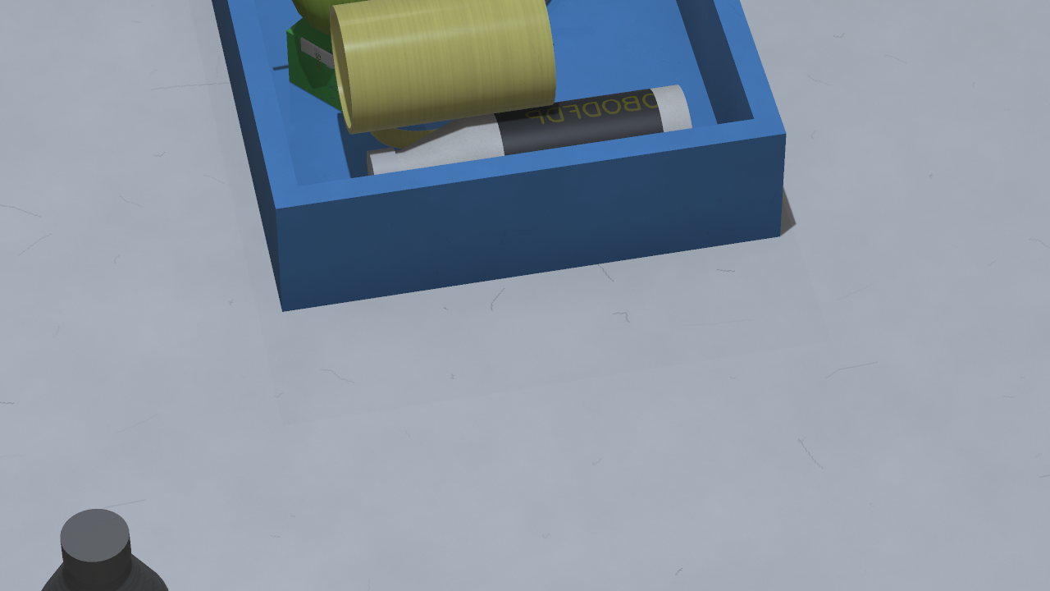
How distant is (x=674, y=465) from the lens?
2.098 meters

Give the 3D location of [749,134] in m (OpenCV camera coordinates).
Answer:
(0.113, -0.081, 2.149)

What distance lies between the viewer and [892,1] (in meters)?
2.324

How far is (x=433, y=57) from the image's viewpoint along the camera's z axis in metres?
2.151

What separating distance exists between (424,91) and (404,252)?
3.22 inches

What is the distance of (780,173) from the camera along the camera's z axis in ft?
7.118

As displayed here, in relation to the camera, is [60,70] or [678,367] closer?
[678,367]

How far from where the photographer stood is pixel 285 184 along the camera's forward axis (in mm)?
2125

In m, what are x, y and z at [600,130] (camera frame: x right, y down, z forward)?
(0.039, -0.084, 2.184)

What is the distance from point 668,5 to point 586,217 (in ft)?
0.656

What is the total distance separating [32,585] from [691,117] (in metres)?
0.452

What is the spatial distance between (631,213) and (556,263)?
0.048 metres

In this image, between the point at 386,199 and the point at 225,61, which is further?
the point at 225,61

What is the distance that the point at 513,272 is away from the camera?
85.91 inches

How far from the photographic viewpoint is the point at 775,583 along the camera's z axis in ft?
6.718

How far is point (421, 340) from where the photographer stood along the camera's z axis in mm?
2155

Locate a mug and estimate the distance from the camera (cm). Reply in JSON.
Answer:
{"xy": [438, 62], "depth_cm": 215.1}
